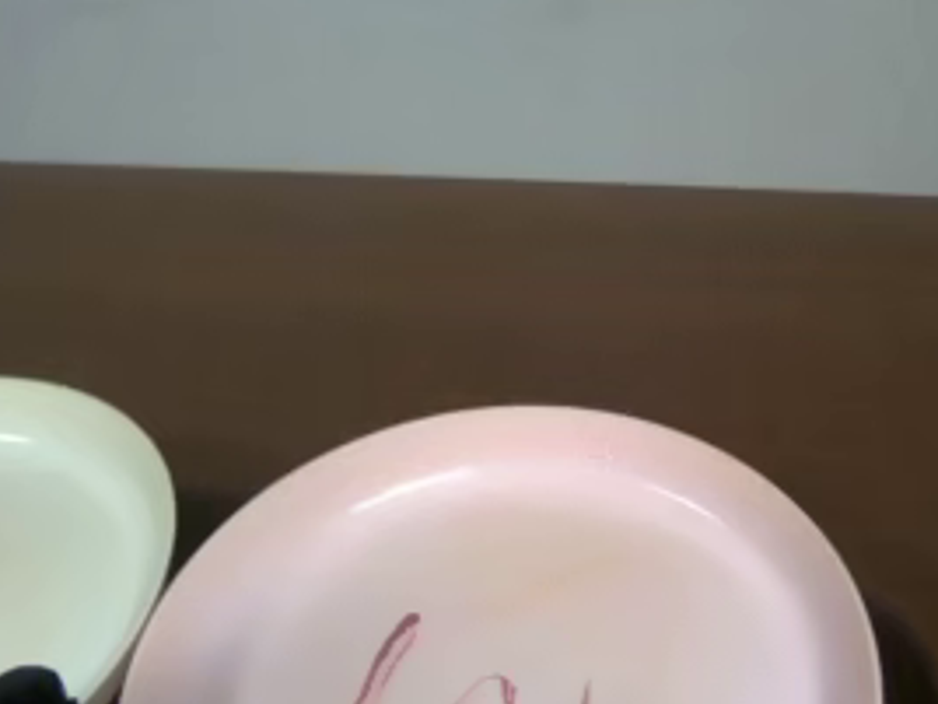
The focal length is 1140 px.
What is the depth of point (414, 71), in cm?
56.4
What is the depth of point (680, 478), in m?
0.337
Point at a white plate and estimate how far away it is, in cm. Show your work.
Location: (505, 688)
Edge pixels: (127, 679), (876, 679)
Span in the image = 876 - 127 = 749 px
True span ≈ 18.2 cm
Depth = focal length × true span / span in the image = 1140 × 18.2 / 749 = 27.7 cm
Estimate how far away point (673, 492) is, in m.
0.336
